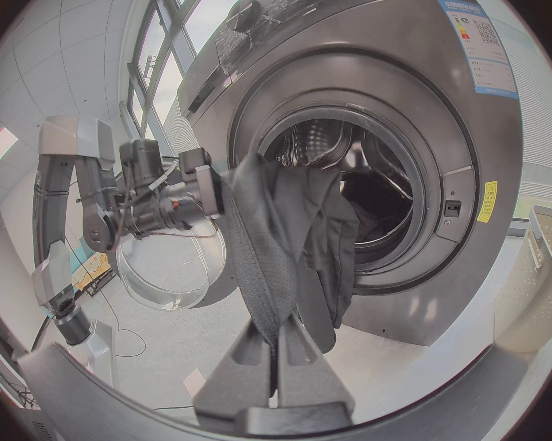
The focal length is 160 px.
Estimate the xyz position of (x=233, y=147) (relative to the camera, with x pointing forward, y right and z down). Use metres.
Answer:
(0.304, -0.087, -0.151)

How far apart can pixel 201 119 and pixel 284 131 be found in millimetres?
213

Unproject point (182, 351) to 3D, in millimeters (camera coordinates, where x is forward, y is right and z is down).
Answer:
(529, -423, 601)

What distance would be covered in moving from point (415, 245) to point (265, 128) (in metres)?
0.298

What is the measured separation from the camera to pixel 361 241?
13.89 inches

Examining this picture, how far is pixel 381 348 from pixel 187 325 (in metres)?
0.847

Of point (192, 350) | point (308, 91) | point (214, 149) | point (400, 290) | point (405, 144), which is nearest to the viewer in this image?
point (405, 144)

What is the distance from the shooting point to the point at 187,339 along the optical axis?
58.5 centimetres

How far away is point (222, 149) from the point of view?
0.325 meters

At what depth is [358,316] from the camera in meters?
0.380

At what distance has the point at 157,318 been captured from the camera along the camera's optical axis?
0.749 m

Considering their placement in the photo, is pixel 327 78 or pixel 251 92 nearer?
pixel 327 78

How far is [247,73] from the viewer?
0.600ft

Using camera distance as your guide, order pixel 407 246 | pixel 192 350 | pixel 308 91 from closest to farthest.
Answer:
1. pixel 308 91
2. pixel 407 246
3. pixel 192 350

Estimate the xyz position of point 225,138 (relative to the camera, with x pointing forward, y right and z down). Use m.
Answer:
(0.300, -0.104, -0.170)

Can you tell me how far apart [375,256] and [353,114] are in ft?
0.815

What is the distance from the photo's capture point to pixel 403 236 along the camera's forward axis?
0.212 metres

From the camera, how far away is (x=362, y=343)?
1.260ft

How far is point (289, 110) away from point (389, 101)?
0.131 meters

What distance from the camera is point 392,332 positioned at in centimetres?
32.5

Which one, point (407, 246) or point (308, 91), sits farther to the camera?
point (407, 246)

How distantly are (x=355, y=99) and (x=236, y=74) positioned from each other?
182mm

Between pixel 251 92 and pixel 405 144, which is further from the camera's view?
pixel 251 92
